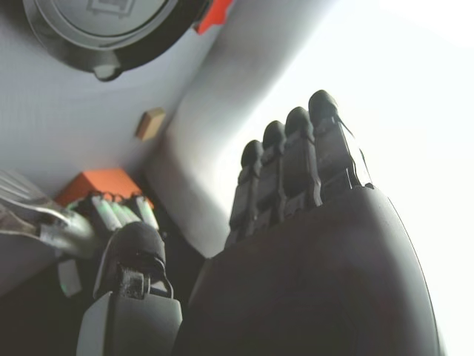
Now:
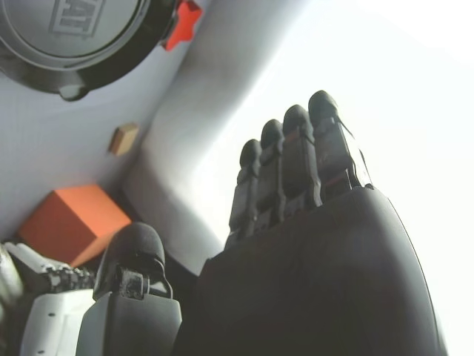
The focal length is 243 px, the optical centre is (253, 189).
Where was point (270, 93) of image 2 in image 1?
[300, 82]
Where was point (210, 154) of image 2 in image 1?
[234, 143]
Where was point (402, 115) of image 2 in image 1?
[439, 108]
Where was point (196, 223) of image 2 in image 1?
[215, 212]
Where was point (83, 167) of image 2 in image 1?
[110, 150]
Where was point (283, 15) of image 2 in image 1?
[319, 0]
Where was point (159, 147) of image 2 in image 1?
[183, 134]
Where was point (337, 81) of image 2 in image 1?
[372, 70]
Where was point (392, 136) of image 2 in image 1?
[427, 130]
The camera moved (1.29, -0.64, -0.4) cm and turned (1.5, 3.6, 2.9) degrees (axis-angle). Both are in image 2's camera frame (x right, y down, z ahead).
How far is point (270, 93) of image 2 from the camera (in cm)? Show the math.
Same point in image 1: (300, 82)
Lens distortion: small
Corrected for the turn = (300, 82) rotated by (-1.5, -3.6, -2.9) degrees = (279, 89)
Disparity in x = 279 − 270 = 9 px, too small to triangulate
Estimated depth ≈ 39.2 cm
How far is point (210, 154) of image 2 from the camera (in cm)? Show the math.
Same point in image 1: (234, 143)
Lens distortion: small
Corrected for the turn = (234, 143) rotated by (-1.5, -3.6, -2.9) degrees = (217, 151)
Disparity in x = 217 − 210 = 7 px, too small to triangulate
Estimated depth ≈ 48.9 cm
